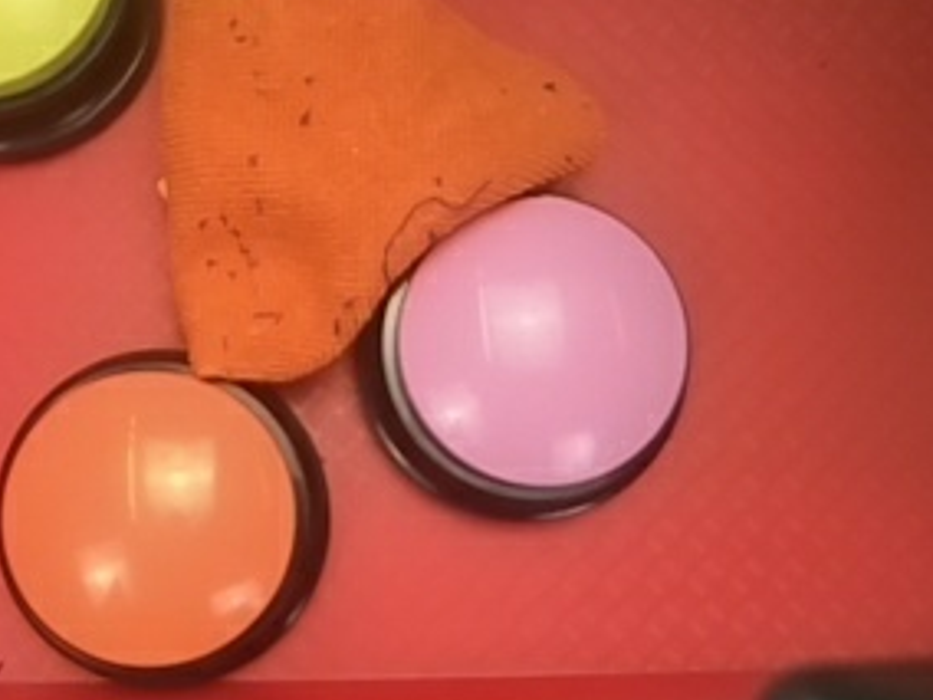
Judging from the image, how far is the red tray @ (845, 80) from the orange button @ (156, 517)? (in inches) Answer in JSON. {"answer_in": 9.4}
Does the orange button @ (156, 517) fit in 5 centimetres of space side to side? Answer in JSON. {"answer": false}
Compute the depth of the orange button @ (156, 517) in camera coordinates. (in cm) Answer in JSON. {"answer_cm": 27.0}
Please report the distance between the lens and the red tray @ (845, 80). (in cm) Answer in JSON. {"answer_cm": 31.5}
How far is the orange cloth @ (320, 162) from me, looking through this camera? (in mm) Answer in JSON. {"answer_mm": 269}
